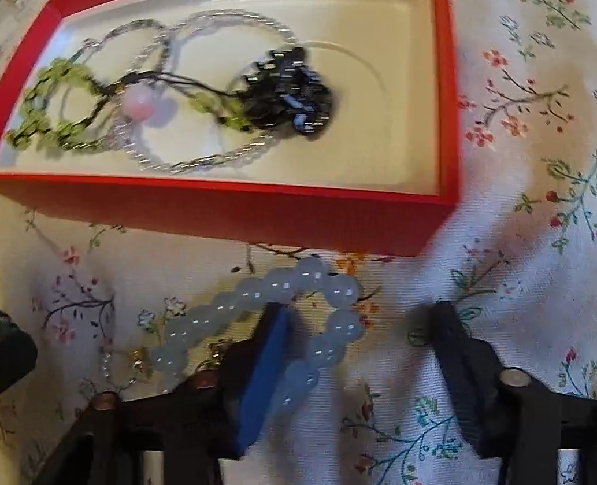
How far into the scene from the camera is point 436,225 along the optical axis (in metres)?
0.08

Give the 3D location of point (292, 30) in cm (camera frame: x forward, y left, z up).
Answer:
(10.2, 0.5, 6.9)

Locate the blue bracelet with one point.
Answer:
[296, 323]

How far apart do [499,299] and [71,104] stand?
17.4 cm

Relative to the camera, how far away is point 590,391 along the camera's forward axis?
0.295 ft

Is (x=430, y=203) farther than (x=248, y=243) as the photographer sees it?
No

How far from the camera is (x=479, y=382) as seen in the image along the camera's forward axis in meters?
0.07

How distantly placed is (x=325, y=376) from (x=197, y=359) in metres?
0.05

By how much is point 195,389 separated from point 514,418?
74 mm

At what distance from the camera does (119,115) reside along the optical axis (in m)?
0.10

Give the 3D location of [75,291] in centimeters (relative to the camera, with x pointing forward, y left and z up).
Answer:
(13.7, 10.1, -2.3)

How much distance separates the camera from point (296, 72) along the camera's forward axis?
3.46 inches

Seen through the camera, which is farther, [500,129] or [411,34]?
[500,129]

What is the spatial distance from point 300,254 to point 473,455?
0.305 feet

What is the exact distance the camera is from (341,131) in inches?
3.71

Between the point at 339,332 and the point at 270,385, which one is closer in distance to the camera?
the point at 270,385

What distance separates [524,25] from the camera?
12.4 centimetres

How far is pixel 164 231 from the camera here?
131 mm
